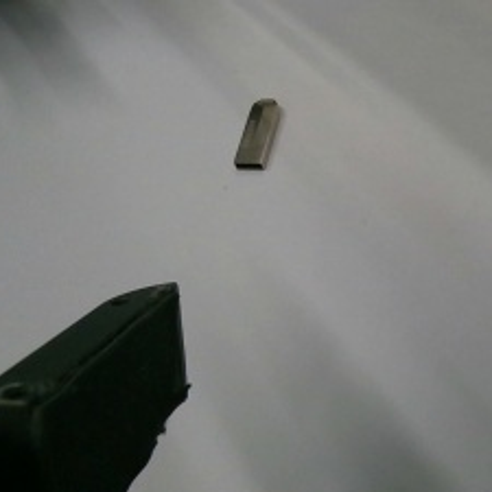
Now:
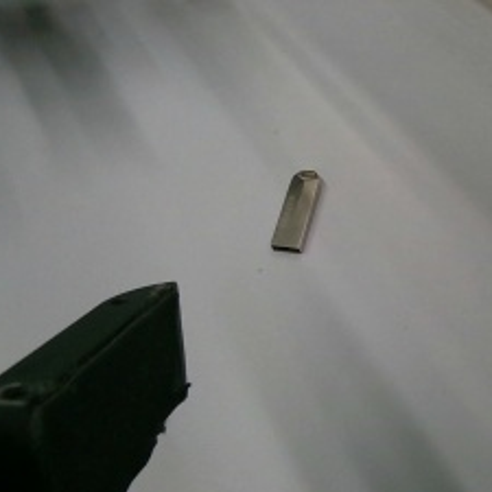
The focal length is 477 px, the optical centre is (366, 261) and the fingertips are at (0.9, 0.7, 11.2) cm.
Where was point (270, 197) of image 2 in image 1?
[232, 124]
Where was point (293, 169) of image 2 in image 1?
[253, 98]
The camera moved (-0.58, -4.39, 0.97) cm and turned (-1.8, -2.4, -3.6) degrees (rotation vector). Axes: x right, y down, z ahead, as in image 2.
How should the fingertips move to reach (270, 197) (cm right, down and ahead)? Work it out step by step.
In image 1: (232, 124)
Lens distortion: small
With the camera's turn undone = (232, 124) rotated by (1.8, 2.4, 3.6) degrees = (261, 102)
Shift in y = 102 − 197 = -95 px
Pixels from centre = 102 − 261 = -159 px
Depth = (focal length × move down − pixels from centre × move ahead) ÷ shift = (477 × (-4.39) − (-159) × 0.97) ÷ (-95) = (-2094.03 − (-154.23)) ÷ (-95) = -1939.8 ÷ (-95) = 20.4 cm
Right of the camera = (x − centre x) × depth ÷ focal length = (270 − 366) × 20.4 ÷ 477 = -4.1 cm
Down from the camera = (y − centre y) × depth ÷ focal length = (197 − 261) × 20.4 ÷ 477 = -2.7 cm
From the fingertips = (right, down, depth) − fingertips = (-4.1, -2.7, 20.4) − (0.9, 0.7, 11.2) = (-5.0, -3.4, 9.2) cm
Between the fingers? no
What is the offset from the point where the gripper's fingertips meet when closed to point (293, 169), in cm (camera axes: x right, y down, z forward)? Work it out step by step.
In image 1: (253, 98)
Lens distortion: small
With the camera's turn undone = (253, 98) rotated by (1.8, 2.4, 3.6) degrees = (284, 76)
Shift in y = 76 − 169 = -93 px
Pixels from centre = 76 − 261 = -185 px
Depth = (focal length × move down − pixels from centre × move ahead) ÷ shift = (477 × (-4.39) − (-185) × 0.97) ÷ (-93) = (-2094.03 − (-179.45)) ÷ (-93) = -1914.58 ÷ (-93) = 20.6 cm
Right of the camera = (x − centre x) × depth ÷ focal length = (293 − 366) × 20.6 ÷ 477 = -3.2 cm
Down from the camera = (y − centre y) × depth ÷ focal length = (169 − 261) × 20.6 ÷ 477 = -4.0 cm
From the fingertips = (right, down, depth) − fingertips = (-3.2, -4.0, 20.6) − (0.9, 0.7, 11.2) = (-4.1, -4.7, 9.4) cm
Between the fingers? no
